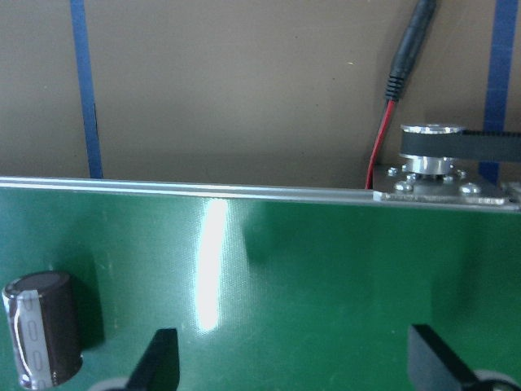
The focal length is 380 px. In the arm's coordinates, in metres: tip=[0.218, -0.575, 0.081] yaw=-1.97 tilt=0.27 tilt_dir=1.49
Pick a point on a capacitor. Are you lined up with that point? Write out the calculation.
Capacitor: pixel (38, 300)
Where the gripper would land: (294, 323)
Error right in the picture ≈ -0.119 m
Error up in the picture ≈ 0.007 m
Picture right, in the arm's axes = (cos(yaw), sin(yaw)) = (cos(-1.97), sin(-1.97)) = (-0.389, -0.921)
Picture up, in the arm's axes = (-sin(yaw), cos(yaw)) = (0.921, -0.389)
Move = error right × picture right + error up × picture up = -0.119 × (-0.389, -0.921) + 0.007 × (0.921, -0.389) = (0.053, 0.107) m
New position = tip + move = (0.218, -0.575) + (0.053, 0.107) = (0.271, -0.468) m
Length of the move = √(0.053² + 0.107²) = 0.119 m
Lined up (within 0.02 m)? 0.119 ≥ 0.02, so no
